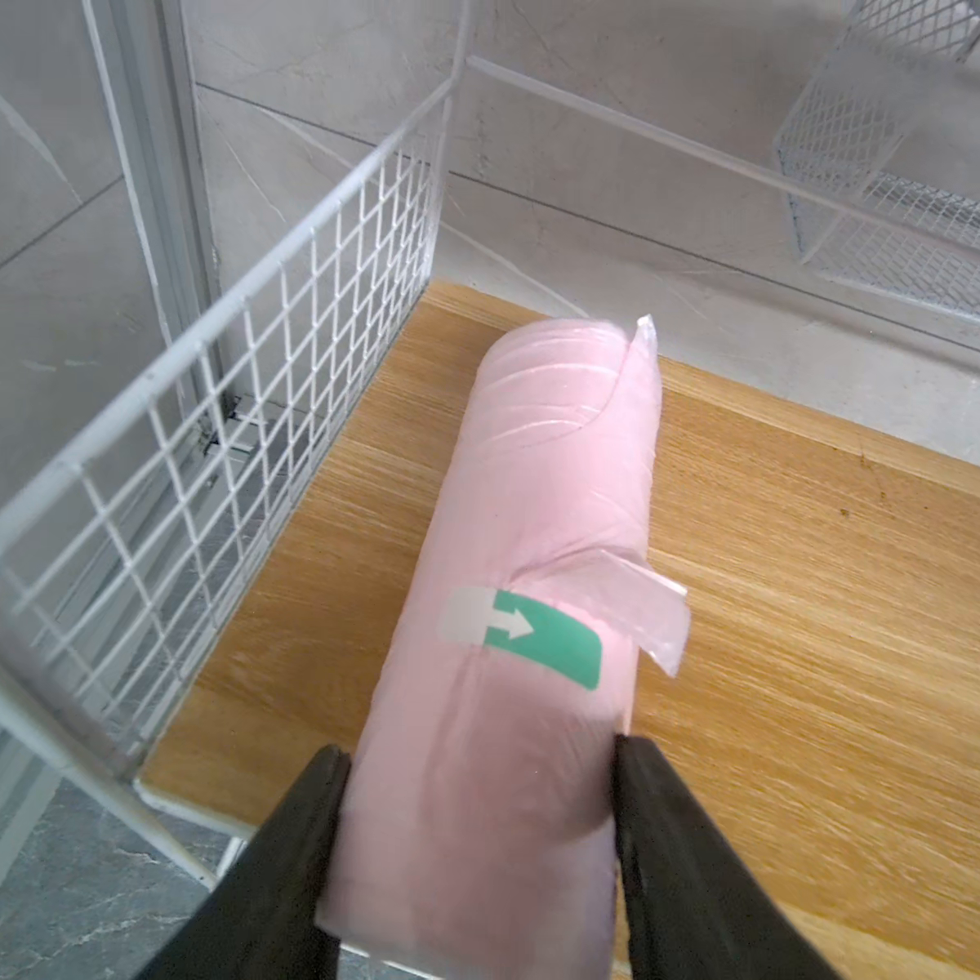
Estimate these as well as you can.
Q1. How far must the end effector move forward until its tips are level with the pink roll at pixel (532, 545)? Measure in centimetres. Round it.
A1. About 2 centimetres along the axis.

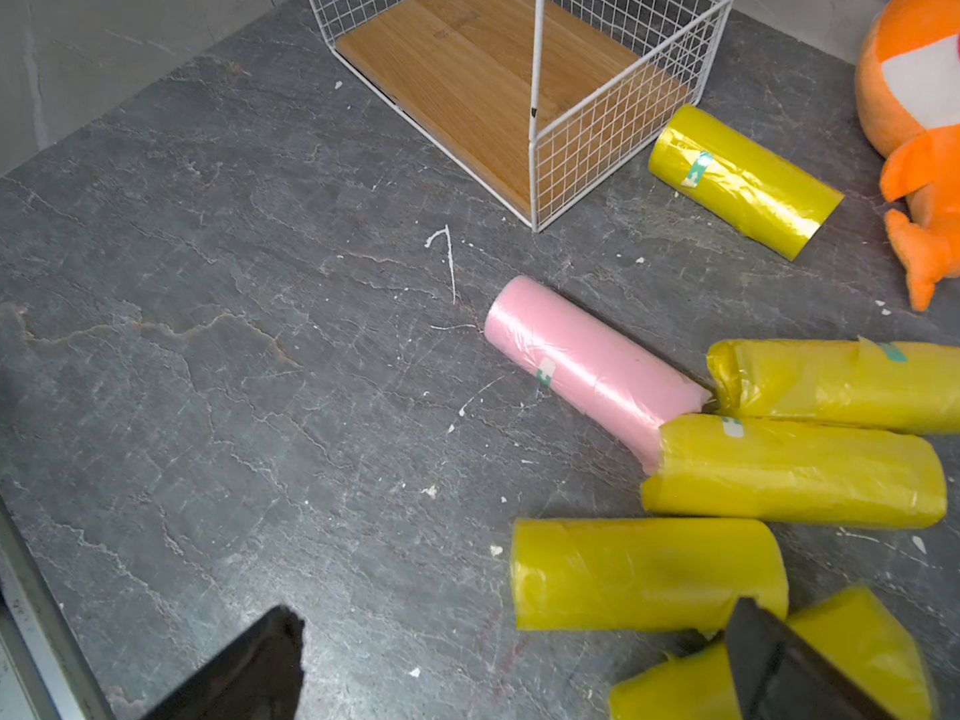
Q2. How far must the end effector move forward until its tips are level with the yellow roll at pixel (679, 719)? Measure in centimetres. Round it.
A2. About 5 centimetres along the axis.

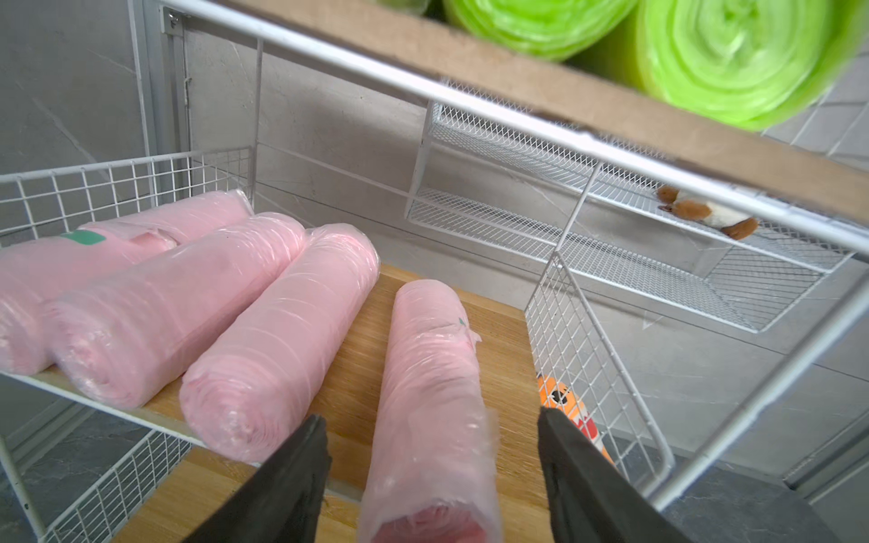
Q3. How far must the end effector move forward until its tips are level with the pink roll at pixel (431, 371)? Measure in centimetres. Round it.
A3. About 4 centimetres along the axis.

